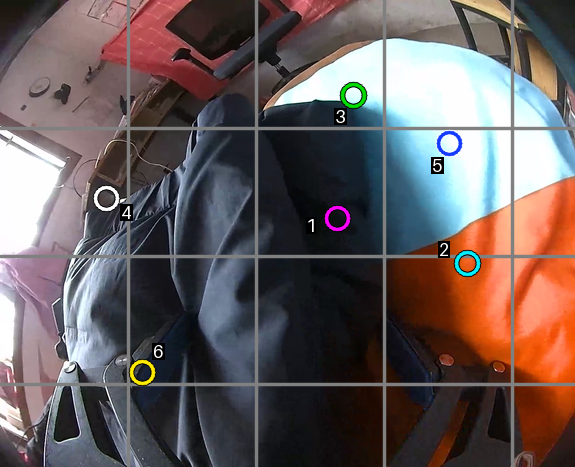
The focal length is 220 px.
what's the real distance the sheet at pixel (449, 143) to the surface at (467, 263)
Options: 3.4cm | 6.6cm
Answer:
6.6cm
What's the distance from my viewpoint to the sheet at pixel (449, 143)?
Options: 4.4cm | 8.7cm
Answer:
8.7cm
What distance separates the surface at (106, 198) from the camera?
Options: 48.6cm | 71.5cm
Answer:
71.5cm
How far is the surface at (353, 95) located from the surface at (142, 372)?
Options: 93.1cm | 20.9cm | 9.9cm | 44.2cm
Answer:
20.9cm
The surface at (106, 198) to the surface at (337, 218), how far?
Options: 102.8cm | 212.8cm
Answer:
102.8cm
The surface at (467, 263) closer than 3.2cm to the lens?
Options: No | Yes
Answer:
No
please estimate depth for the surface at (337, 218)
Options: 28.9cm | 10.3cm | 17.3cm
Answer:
10.3cm
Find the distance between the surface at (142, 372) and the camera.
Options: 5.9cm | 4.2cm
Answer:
5.9cm
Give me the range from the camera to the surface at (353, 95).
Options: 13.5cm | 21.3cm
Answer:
13.5cm
